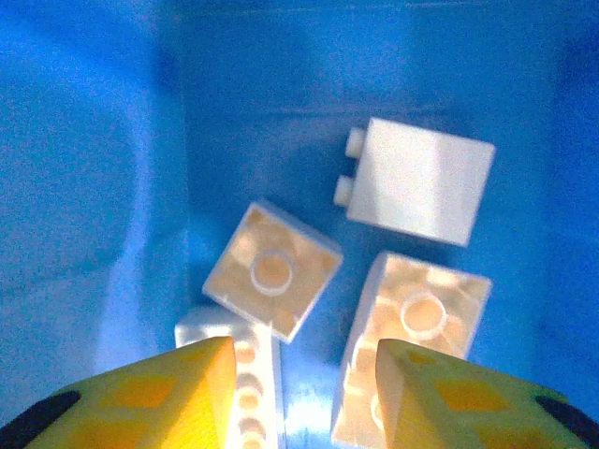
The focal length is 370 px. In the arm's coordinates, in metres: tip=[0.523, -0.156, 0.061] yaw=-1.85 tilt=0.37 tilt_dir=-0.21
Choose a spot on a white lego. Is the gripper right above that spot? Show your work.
White lego: pixel (421, 178)
Spot straight below the gripper: (306, 327)
Offset right in the picture ≈ 0.035 m
Offset up in the picture ≈ 0.046 m
Picture right, in the arm's axes = (cos(yaw), sin(yaw)) = (cos(-1.85), sin(-1.85)) = (-0.276, -0.961)
Picture up, in the arm's axes = (-sin(yaw), cos(yaw)) = (0.961, -0.276)
Move = offset right * picture right + offset up * picture up = 0.035 * (-0.276, -0.961) + 0.046 * (0.961, -0.276) = (0.035, -0.046) m
Goal = tip + move = (0.523, -0.156) + (0.035, -0.046) = (0.558, -0.202) m
Length of the move = sqrt(0.035^2 + (-0.046)^2) = 0.058 m
Lined up (within 0.02 m)? 0.058 >= 0.02, so no
